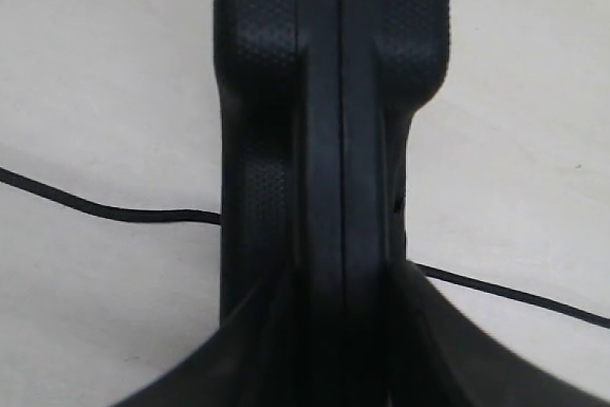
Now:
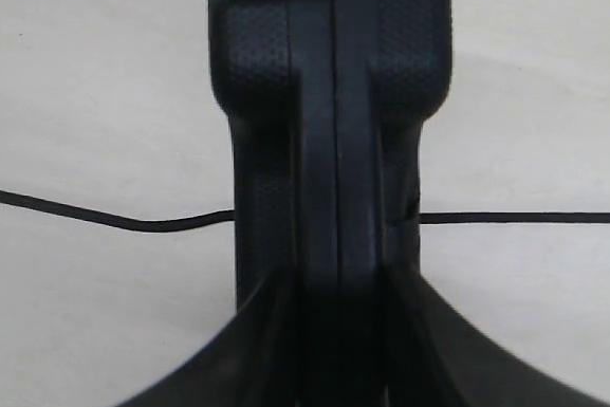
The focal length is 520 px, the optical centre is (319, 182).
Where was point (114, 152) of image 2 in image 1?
[79, 123]
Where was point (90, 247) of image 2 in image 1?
[31, 226]
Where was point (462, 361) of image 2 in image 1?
on the gripper
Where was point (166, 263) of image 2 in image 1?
[118, 257]
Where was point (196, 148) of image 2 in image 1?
[174, 136]
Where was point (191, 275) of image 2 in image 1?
[145, 274]
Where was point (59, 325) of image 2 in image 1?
out of view
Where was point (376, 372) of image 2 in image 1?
on the gripper
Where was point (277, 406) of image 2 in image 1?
on the gripper
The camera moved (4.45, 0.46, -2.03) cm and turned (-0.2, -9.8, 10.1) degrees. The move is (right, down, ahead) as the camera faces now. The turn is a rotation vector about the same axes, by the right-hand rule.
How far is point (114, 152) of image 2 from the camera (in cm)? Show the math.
Same point in image 1: (79, 123)
Lens distortion: small
Corrected for the turn = (79, 123) rotated by (0.2, 9.8, -10.1) degrees = (173, 158)
Parallax in x = 173 - 114 = 59 px
Pixels from centre = 173 - 319 = -146 px
Depth = (focal length * move right - pixels from centre * move ahead) / parallax = (520 * 4.45 - (-146) * (-2.03)) / 59 = (2314 - 296.38) / 59 = 2017.62 / 59 = 34.2 cm
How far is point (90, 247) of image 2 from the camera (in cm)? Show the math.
Same point in image 1: (31, 226)
Lens distortion: small
Corrected for the turn = (31, 226) rotated by (0.2, 9.8, -10.1) degrees = (149, 260)
Parallax in x = 149 - 90 = 59 px
Pixels from centre = 149 - 319 = -170 px
Depth = (focal length * move right - pixels from centre * move ahead) / parallax = (520 * 4.45 - (-170) * (-2.03)) / 59 = (2314 - 345.1) / 59 = 1968.9 / 59 = 33.4 cm
